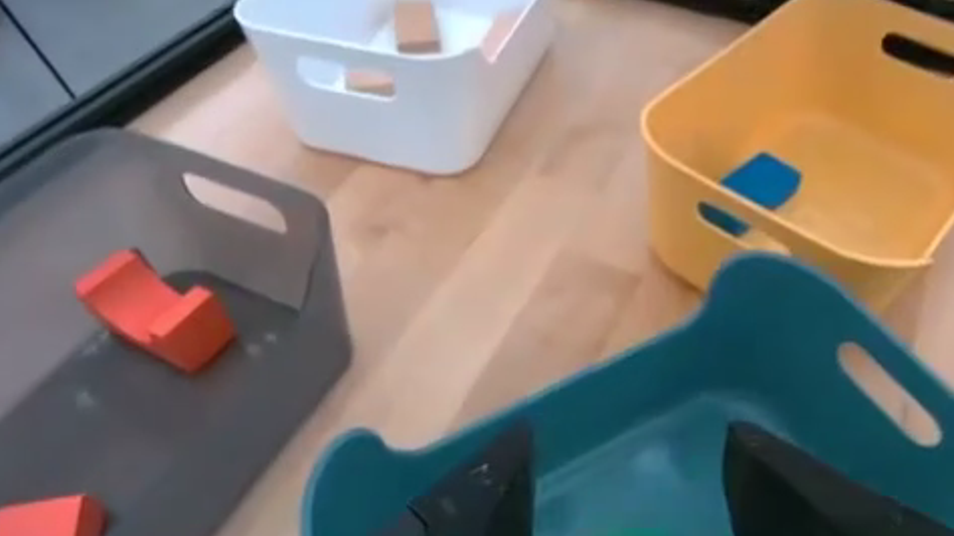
Q: Figure out the three-component gripper-frame offset to the blue block at pixel (761, 178).
A: 0.10 m to the right; 0.02 m up; 0.28 m forward
